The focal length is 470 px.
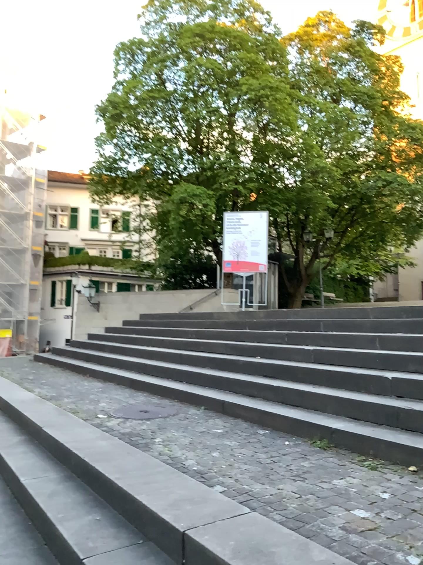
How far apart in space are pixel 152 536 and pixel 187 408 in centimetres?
246

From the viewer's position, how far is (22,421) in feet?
14.1

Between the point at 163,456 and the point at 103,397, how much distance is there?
2.13 m

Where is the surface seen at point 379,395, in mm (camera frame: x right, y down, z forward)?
(1268, 892, 3535)

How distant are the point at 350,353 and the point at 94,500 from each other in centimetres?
274

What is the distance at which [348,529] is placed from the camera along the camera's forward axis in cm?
188

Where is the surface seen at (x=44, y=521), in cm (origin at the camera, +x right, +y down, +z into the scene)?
(-87, 128, 245)

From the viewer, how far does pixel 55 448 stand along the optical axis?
352 cm

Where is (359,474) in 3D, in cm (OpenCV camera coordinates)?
(81, 108, 256)

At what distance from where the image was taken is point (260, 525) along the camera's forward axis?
189cm

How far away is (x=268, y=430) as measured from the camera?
361 centimetres

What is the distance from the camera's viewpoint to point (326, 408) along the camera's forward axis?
141 inches

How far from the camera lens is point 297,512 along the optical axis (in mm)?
2057

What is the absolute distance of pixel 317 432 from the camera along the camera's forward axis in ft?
10.9

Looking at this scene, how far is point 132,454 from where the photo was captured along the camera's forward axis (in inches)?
113
